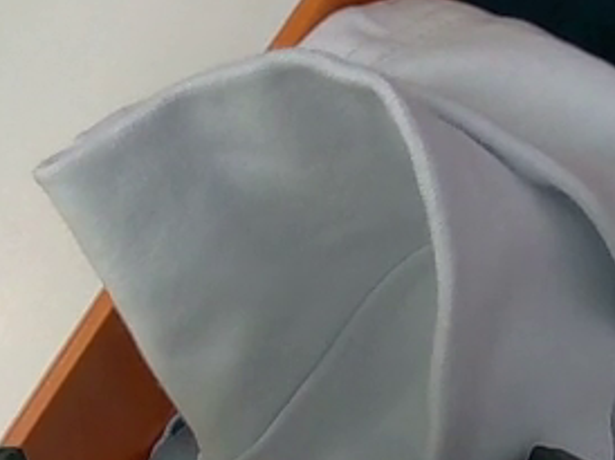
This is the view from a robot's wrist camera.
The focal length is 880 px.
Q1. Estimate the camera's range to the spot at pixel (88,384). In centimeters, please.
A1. 20.4 centimeters.

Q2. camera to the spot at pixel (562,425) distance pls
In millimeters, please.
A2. 143 millimeters.

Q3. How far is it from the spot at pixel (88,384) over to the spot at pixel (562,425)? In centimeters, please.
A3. 11.2 centimeters.

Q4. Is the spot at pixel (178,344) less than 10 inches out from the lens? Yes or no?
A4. Yes.

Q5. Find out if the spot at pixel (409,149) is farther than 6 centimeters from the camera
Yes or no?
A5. Yes.

